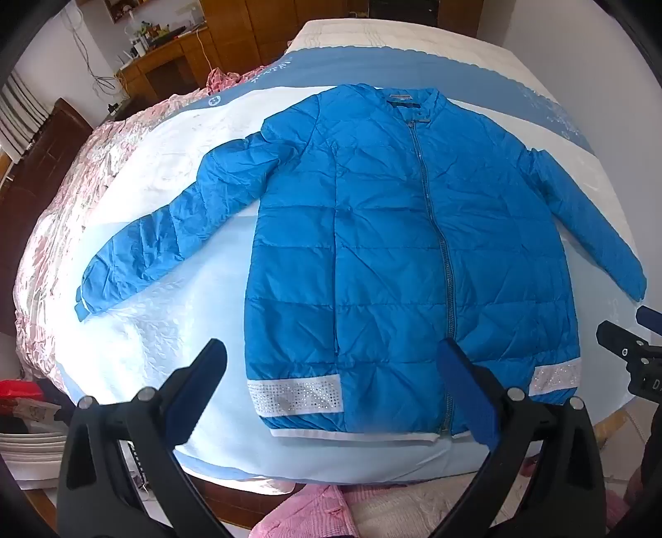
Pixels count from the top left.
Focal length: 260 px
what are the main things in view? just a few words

jacket, bed, wooden desk, black grippers

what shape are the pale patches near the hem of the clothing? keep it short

rectangular strips

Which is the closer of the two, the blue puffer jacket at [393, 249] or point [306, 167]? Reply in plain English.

The blue puffer jacket at [393, 249], by the look of it.

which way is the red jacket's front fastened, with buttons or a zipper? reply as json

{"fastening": "zipper", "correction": "the jacket is blue, not red"}

